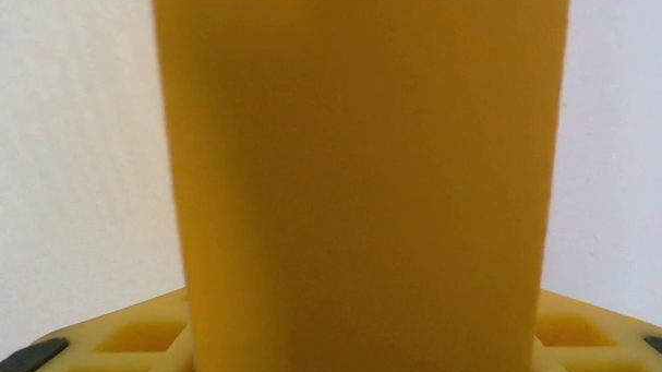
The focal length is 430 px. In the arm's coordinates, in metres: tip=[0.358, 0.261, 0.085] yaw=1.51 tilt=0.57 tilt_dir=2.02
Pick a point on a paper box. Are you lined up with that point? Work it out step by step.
Paper box: pixel (360, 121)
Going straight down, the gripper lands at: (267, 206)
Offset right in the image ≈ -0.019 m, ignoring height (the point only appears right of the landing spot because of the viewpoint)
Offset up in the image ≈ 0.045 m
Image right, in the arm's axes = (cos(yaw), sin(yaw)) = (cos(1.51), sin(1.51)) = (0.061, 0.998)
Image up, in the arm's axes = (-sin(yaw), cos(yaw)) = (-0.998, 0.061)
Move = offset right · image right + offset up · image up = -0.019 · (0.061, 0.998) + 0.045 · (-0.998, 0.061) = (-0.046, -0.016) m
Goal = tip + move = (0.358, 0.261) + (-0.046, -0.016) = (0.312, 0.245) m
Length of the move = √((-0.046)² + (-0.016)²) = 0.049 m
Lined up (within 0.02 m)? 0.049 ≥ 0.02, so no
